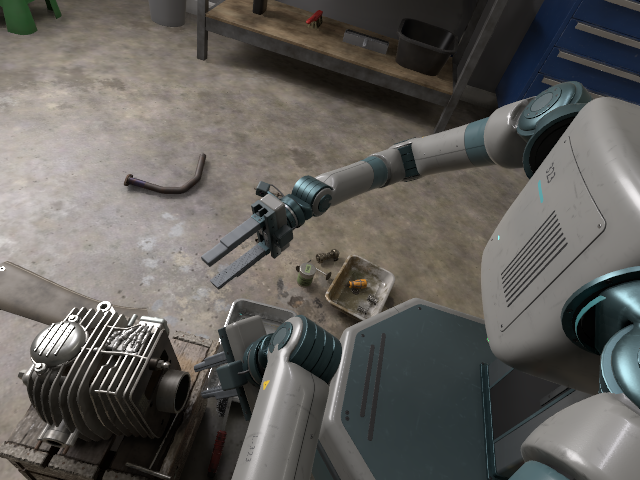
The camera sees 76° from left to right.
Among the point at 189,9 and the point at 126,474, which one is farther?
the point at 189,9

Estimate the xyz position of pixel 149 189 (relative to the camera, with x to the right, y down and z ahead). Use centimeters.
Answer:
(-60.9, -18.0, 147.1)

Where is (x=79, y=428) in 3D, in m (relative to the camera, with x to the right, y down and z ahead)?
(-0.362, 0.284, 0.621)

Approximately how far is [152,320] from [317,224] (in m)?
0.940

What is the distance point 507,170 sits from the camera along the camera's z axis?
2.156 metres

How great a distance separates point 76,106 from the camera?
173.4 cm

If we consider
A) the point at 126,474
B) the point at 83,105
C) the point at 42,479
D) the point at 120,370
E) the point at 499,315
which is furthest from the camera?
the point at 83,105

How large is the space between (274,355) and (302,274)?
83.6cm

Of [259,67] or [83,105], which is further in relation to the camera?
[259,67]

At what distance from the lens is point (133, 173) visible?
1531 millimetres

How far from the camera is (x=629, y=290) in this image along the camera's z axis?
35.9 cm

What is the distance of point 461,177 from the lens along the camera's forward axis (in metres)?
2.010

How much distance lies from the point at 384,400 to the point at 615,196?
1.988ft

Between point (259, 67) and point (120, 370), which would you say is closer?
point (120, 370)

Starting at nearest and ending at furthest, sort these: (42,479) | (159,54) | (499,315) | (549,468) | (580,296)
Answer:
(549,468) < (580,296) < (499,315) < (42,479) < (159,54)

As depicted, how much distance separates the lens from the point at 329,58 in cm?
210.8

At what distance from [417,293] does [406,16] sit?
1797 millimetres

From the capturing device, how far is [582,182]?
18.02 inches

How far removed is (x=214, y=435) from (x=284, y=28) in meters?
1.984

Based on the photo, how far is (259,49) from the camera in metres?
2.515

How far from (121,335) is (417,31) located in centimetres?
227.7

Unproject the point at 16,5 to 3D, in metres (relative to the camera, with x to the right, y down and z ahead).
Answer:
(-1.443, -1.115, 1.960)

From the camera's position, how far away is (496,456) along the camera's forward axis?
800 mm
